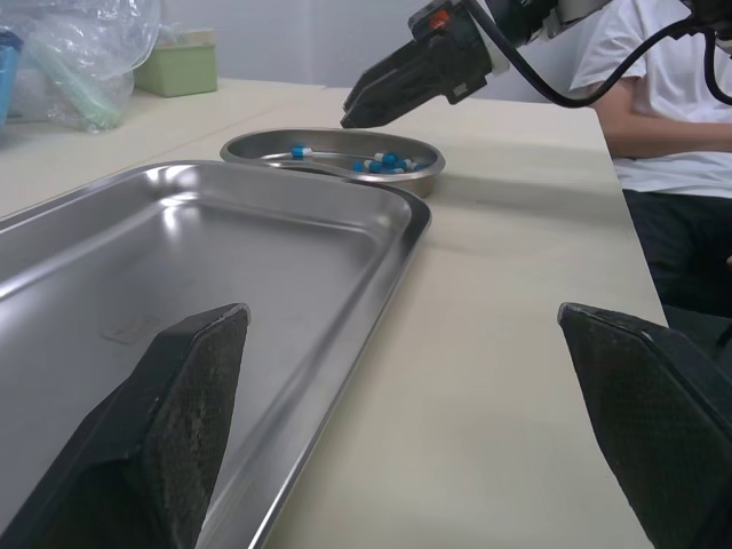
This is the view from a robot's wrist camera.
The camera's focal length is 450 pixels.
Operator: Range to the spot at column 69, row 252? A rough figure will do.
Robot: Around 10 in.
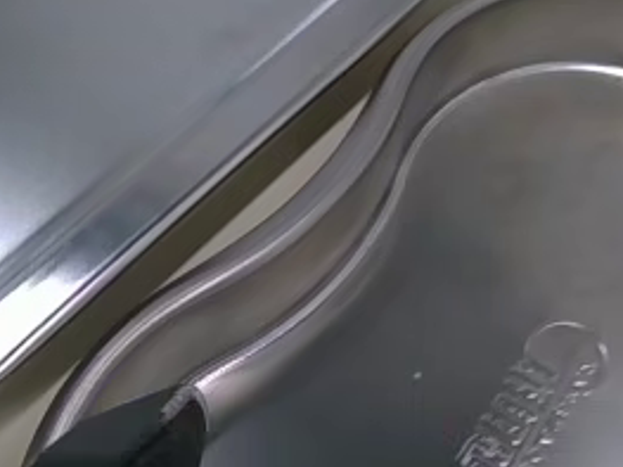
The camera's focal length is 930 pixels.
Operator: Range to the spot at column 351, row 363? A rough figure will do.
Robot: Around 6 in.
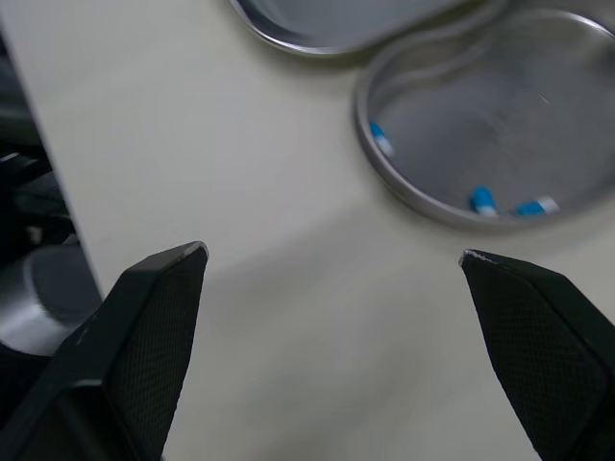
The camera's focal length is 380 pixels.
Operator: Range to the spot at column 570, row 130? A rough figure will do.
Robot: Around 7 in.
